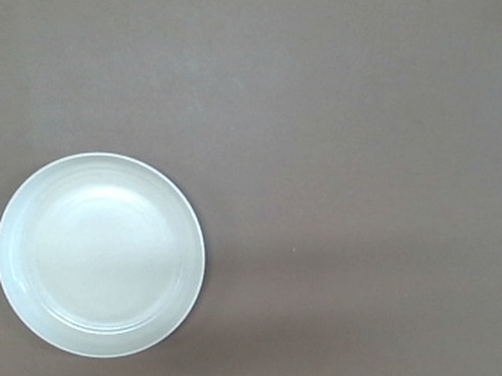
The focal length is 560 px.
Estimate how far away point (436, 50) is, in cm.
50.9
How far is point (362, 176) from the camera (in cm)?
52.9
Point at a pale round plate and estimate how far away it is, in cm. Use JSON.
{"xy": [100, 242], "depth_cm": 54.2}
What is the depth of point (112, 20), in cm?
51.1
